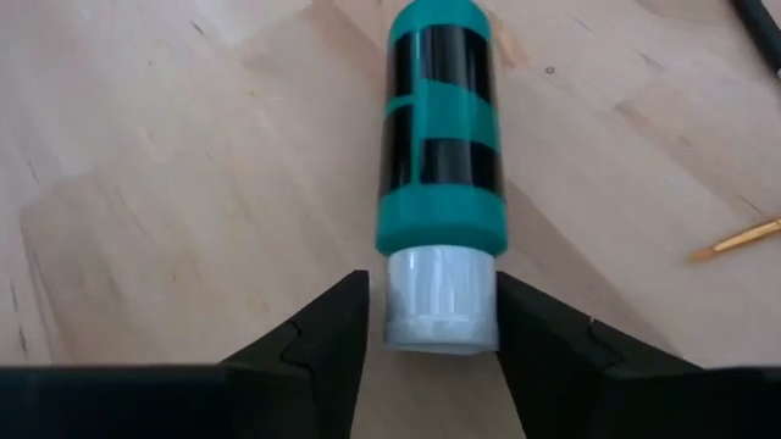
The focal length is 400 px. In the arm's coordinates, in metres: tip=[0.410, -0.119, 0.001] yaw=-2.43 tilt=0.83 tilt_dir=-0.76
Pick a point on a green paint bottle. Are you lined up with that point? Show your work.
Green paint bottle: pixel (442, 134)
Going straight down, the gripper lands at: (430, 292)
Gap right in the picture ≈ 0.006 m
Gap up in the picture ≈ 0.028 m
Picture right, in the arm's axes = (cos(yaw), sin(yaw)) = (cos(-2.43), sin(-2.43)) = (-0.757, -0.653)
Picture up, in the arm's axes = (-sin(yaw), cos(yaw)) = (0.653, -0.757)
Move = gap right × picture right + gap up × picture up = 0.006 × (-0.757, -0.653) + 0.028 × (0.653, -0.757) = (0.014, -0.025) m
Goal = tip + move = (0.410, -0.119) + (0.014, -0.025) = (0.424, -0.144) m
Distance to move = √(0.014² + (-0.025)²) = 0.029 m
Lined up (within 0.02 m)? 0.029 ≥ 0.02, so no
